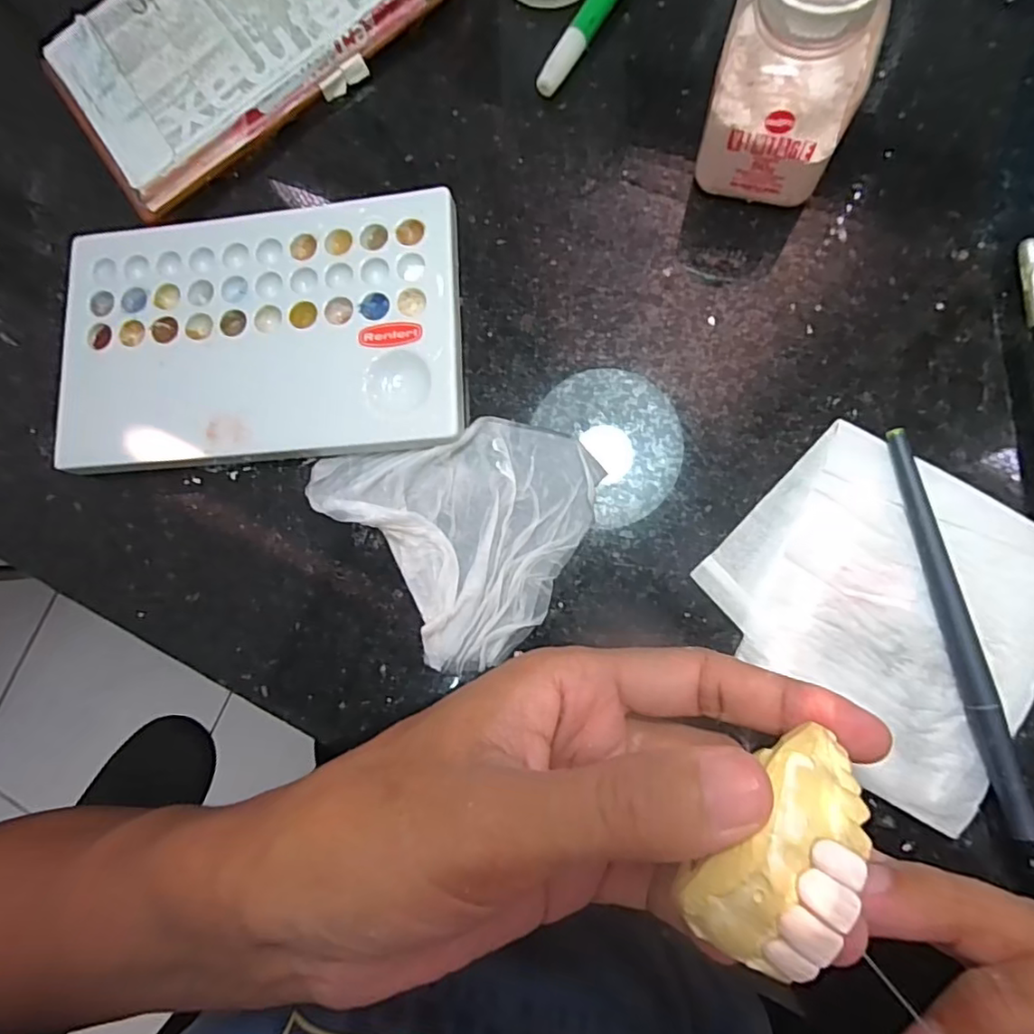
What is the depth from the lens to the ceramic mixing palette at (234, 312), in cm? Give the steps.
Edges: (60, 353), (459, 314)
Physical size across the line of sight ≈ 14.9 cm
Size in the image = sqrt((459 - 60)^2 + (353 - 314)^2) = 401 px
Focal length ≈ 580 px
Depth = focal length * physical size / size in the image = 580 * 14.9 / 401 = 21.6 cm
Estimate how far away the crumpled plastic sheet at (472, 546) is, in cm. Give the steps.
Edges: (328, 458), (486, 671)
Physical size across the line of sight ≈ 9.1 cm
Size in the image = sqrt((486 - 328)^2 + (671 - 458)^2) = 265 px
Depth = focal length * physical size / size in the image = 580 * 9.1 / 265 = 19.9 cm
